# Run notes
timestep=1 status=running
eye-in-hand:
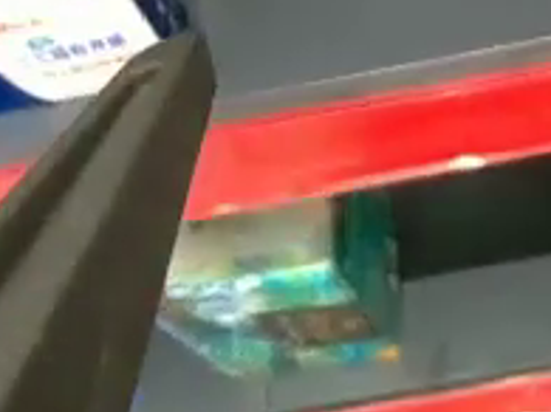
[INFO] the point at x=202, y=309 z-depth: 63cm
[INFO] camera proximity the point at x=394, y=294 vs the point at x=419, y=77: the point at x=419, y=77
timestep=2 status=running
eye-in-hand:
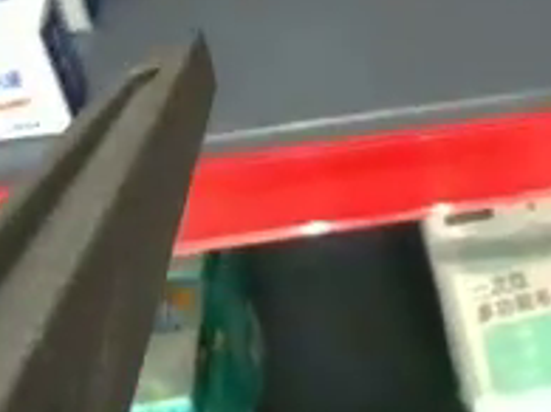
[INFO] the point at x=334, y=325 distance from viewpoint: 83cm
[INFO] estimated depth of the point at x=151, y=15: 49cm
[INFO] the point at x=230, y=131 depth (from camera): 41cm
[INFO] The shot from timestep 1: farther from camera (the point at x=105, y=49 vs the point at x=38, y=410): the point at x=105, y=49
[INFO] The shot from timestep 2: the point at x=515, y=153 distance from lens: 39cm
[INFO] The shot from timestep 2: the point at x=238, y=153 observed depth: 40cm
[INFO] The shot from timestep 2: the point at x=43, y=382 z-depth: 9cm
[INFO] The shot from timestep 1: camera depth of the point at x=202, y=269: 60cm
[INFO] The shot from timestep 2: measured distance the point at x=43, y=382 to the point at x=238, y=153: 31cm
